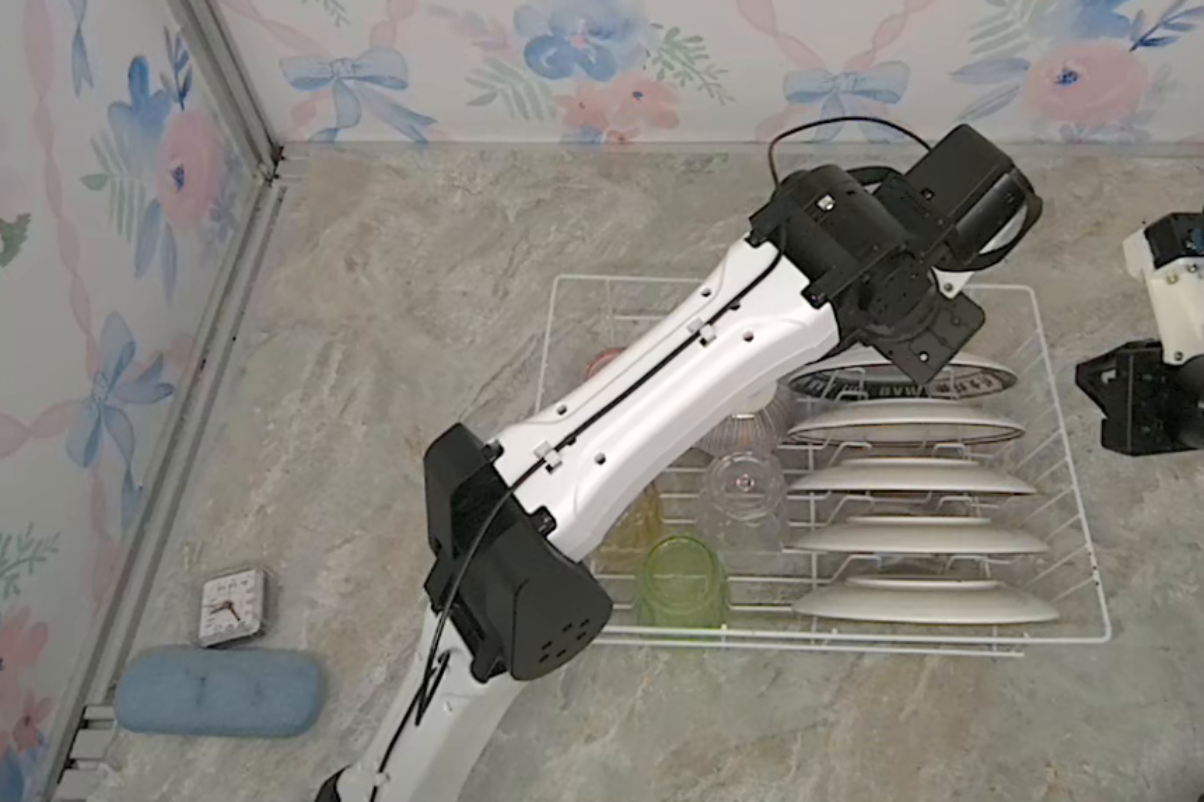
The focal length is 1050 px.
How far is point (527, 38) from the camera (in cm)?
114.5
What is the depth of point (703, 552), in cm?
80.0
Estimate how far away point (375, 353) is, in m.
1.053
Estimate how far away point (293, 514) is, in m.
0.946
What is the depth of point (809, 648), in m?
0.864
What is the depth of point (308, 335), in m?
1.066
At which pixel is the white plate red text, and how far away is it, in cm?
(882, 475), 84.5 cm
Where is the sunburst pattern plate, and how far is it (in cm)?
(907, 428), 94.0 cm
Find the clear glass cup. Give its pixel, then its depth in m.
(746, 494), 0.840 m
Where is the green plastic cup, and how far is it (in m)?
(681, 575), 0.798 m
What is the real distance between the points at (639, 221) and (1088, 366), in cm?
56.5
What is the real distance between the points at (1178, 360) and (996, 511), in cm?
33.4
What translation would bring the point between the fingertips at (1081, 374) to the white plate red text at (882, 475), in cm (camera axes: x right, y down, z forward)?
-12.3, 9.3, 10.6
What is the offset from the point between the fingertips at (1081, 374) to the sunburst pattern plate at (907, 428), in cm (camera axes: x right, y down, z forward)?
-8.4, 7.1, 20.0
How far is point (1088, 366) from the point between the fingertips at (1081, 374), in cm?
1.6
